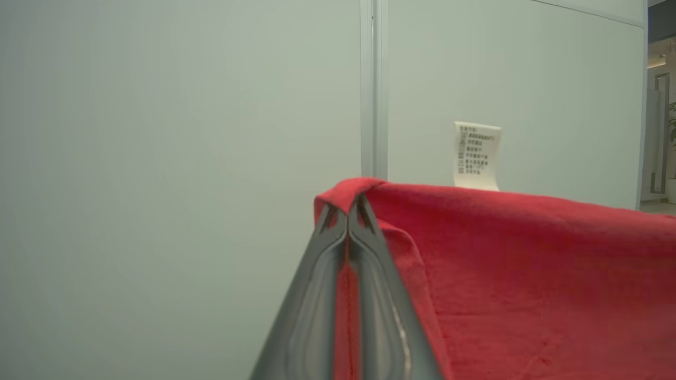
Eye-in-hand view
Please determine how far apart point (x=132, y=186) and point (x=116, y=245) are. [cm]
About 12.7 centimeters
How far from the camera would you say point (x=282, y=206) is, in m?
About 0.582 meters
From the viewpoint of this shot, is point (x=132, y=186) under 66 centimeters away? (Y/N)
Y
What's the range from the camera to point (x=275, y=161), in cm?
About 56.7 centimeters
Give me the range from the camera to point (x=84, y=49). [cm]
About 45.5 centimeters
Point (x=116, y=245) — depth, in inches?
About 20.1 inches
